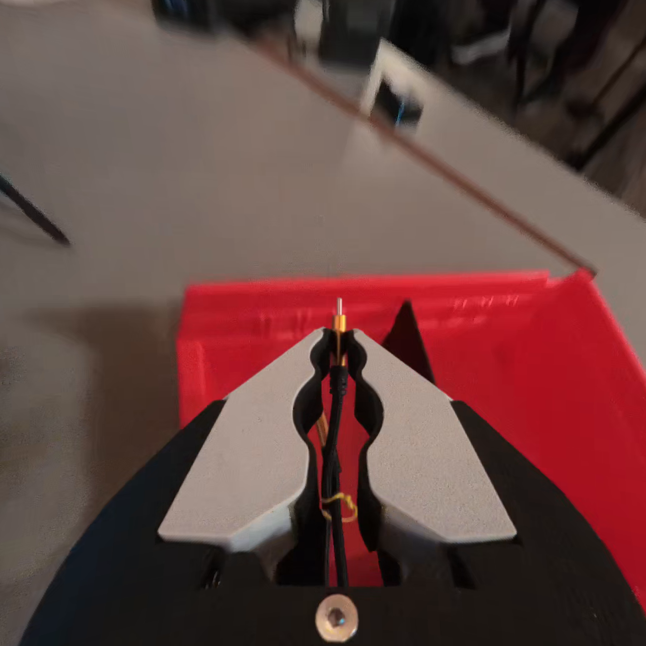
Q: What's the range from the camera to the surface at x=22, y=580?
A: 20.2 centimetres
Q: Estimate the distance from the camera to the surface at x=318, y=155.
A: 44.0 centimetres
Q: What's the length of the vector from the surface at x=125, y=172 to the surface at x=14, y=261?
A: 12.7 centimetres
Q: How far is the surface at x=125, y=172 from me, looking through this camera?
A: 37.2 centimetres
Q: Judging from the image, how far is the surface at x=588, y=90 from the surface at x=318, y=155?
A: 280.5 centimetres
